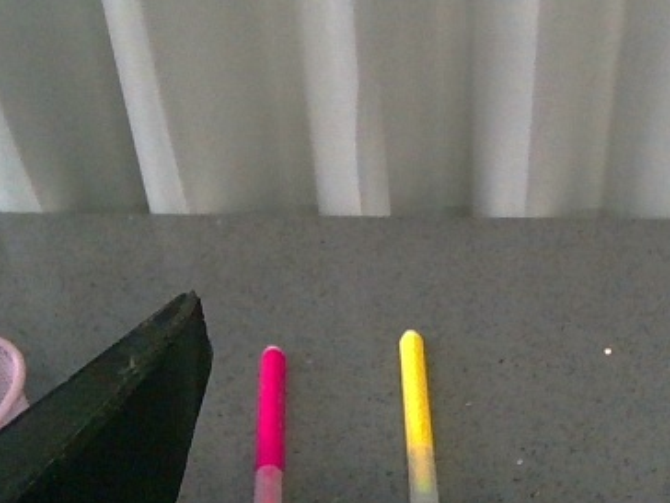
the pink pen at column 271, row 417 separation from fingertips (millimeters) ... 379
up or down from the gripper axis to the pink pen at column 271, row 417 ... down
